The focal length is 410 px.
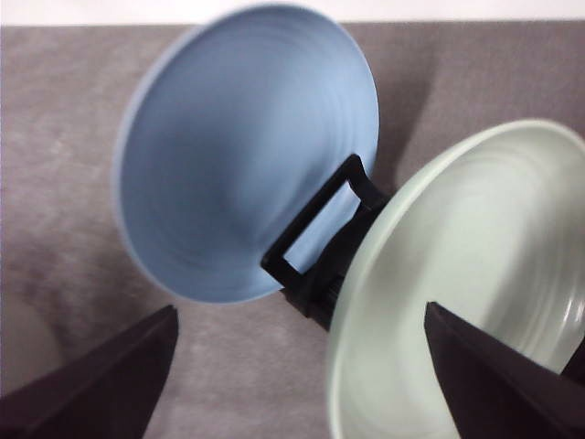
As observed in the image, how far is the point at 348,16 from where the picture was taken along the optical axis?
45.6 cm

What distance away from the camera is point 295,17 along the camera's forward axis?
0.244 meters

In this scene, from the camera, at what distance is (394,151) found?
1.233ft

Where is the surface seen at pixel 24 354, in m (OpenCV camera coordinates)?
(-0.233, 0.114, 0.349)

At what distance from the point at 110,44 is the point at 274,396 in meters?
0.502

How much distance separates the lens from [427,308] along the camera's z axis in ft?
0.413

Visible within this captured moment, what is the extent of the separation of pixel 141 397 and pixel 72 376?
2.3 centimetres

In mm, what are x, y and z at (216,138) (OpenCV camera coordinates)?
(-54, -51, 264)

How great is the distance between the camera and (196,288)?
277 millimetres

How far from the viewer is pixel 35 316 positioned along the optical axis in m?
0.394

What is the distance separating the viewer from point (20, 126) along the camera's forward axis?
1.755 feet

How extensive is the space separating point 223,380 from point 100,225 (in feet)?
0.709

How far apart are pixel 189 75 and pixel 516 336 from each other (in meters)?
0.248

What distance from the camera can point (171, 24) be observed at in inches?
21.43

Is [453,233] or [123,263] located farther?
[123,263]

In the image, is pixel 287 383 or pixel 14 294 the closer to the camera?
pixel 287 383

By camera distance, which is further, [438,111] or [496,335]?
[438,111]

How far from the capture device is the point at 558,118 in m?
0.350

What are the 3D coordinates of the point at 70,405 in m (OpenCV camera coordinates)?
(-0.041, 0.034, 0.075)

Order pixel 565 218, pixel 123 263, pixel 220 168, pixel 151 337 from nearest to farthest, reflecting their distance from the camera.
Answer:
pixel 151 337, pixel 565 218, pixel 220 168, pixel 123 263

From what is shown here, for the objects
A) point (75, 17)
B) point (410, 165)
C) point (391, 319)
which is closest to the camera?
point (391, 319)

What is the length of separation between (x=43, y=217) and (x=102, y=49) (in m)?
0.247

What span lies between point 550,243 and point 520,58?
0.731ft
